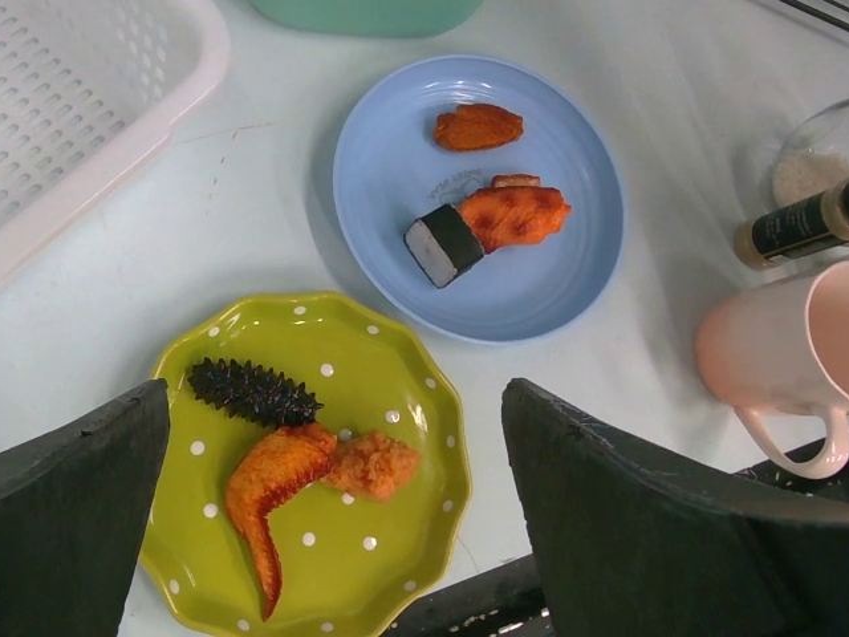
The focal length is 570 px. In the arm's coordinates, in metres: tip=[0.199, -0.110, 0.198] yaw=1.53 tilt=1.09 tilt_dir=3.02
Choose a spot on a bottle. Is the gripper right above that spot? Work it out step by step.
Bottle: at (847, 212)
Spot straight below the gripper: (288, 419)
Gap right in the image ≈ 0.337 m
Gap up in the image ≈ 0.125 m
Image right, in the arm's axes = (cos(yaw), sin(yaw)) = (cos(1.53), sin(1.53)) = (0.041, 0.999)
Image up, in the arm's axes = (-sin(yaw), cos(yaw)) = (-0.999, 0.041)
Move = gap right * image right + gap up * image up = 0.337 * (0.041, 0.999) + 0.125 * (-0.999, 0.041) = (-0.111, 0.342) m
New position = tip + move = (0.199, -0.110) + (-0.111, 0.342) = (0.088, 0.232) m
Distance to move = sqrt((-0.111)^2 + 0.342^2) = 0.360 m
Lined up (within 0.02 m)? 0.360 >= 0.02, so no
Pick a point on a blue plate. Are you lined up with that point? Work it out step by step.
Blue plate: at (529, 285)
Spot straight below the gripper: (288, 419)
Gap right in the image ≈ 0.161 m
Gap up in the image ≈ 0.090 m
Image right, in the arm's axes = (cos(yaw), sin(yaw)) = (cos(1.53), sin(1.53)) = (0.041, 0.999)
Image up, in the arm's axes = (-sin(yaw), cos(yaw)) = (-0.999, 0.041)
Move = gap right * image right + gap up * image up = 0.161 * (0.041, 0.999) + 0.090 * (-0.999, 0.041) = (-0.083, 0.165) m
New position = tip + move = (0.199, -0.110) + (-0.083, 0.165) = (0.116, 0.055) m
Distance to move = sqrt((-0.083)^2 + 0.165^2) = 0.185 m
Lined up (within 0.02 m)? 0.185 >= 0.02, so no
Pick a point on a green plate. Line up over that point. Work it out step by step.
Green plate: at (362, 550)
Spot straight below the gripper: (288, 419)
Gap right in the image ≈ 0.045 m
Gap up in the image ≈ -0.072 m
Image right, in the arm's axes = (cos(yaw), sin(yaw)) = (cos(1.53), sin(1.53)) = (0.041, 0.999)
Image up, in the arm's axes = (-sin(yaw), cos(yaw)) = (-0.999, 0.041)
Move = gap right * image right + gap up * image up = 0.045 * (0.041, 0.999) + (-0.072) * (-0.999, 0.041) = (0.074, 0.042) m
New position = tip + move = (0.199, -0.110) + (0.074, 0.042) = (0.273, -0.068) m
Distance to move = sqrt(0.074^2 + 0.042^2) = 0.085 m
Lined up already (within 0.02 m)? 0.085 >= 0.02, so no
